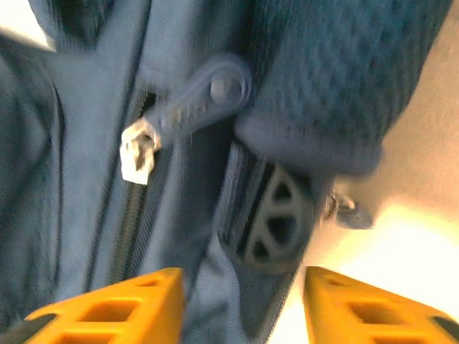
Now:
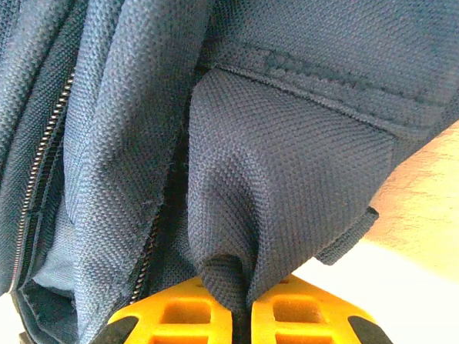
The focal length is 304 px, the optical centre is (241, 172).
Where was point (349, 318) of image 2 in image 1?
on the gripper
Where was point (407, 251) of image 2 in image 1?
out of view
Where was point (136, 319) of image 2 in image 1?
on the gripper
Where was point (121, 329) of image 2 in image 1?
on the gripper
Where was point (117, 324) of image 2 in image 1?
on the gripper
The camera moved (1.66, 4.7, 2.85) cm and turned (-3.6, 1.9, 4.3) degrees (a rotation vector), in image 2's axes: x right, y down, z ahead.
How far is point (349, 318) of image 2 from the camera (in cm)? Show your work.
Match in image 1: it moves with the camera, so can't triangulate
Depth by eye ≈ 6.3 cm
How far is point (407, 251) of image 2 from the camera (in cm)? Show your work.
Match in image 1: out of view, so can't triangulate
Depth by eye ≈ 9.3 cm
